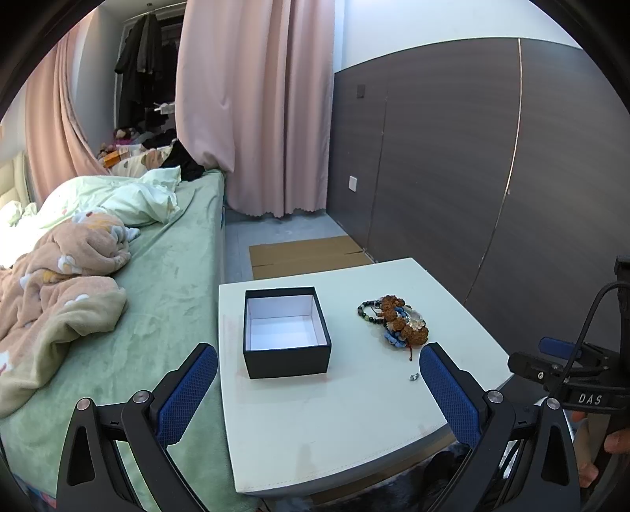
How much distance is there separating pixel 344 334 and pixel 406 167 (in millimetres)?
926

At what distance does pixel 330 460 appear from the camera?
204 millimetres

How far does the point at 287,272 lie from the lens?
128.2 centimetres

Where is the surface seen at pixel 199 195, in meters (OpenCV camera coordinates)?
(-0.530, -0.352, 0.957)

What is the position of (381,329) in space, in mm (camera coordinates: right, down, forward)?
(105, 90, 378)

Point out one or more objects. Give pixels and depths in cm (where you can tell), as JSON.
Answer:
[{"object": "green-covered bed", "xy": [157, 299], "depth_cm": 39.6}, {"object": "dark bead strand", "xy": [368, 312]}, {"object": "black box", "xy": [287, 332], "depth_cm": 36.4}, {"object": "dark panelled wall", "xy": [472, 166], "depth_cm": 64.6}, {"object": "white table", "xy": [338, 425], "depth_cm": 24.3}]

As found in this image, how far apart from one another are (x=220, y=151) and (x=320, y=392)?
61.04 inches

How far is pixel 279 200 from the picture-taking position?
1715 millimetres

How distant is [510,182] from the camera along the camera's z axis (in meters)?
0.522

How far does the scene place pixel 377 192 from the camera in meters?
1.247

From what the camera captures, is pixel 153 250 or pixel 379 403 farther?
pixel 153 250

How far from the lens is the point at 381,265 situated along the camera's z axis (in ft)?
1.757

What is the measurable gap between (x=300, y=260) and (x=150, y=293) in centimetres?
100.7

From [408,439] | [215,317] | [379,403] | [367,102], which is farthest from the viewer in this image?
[367,102]

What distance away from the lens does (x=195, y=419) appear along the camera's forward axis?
228mm

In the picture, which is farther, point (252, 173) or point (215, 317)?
point (252, 173)

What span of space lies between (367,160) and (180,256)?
1148 millimetres

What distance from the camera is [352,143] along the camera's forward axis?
1382mm
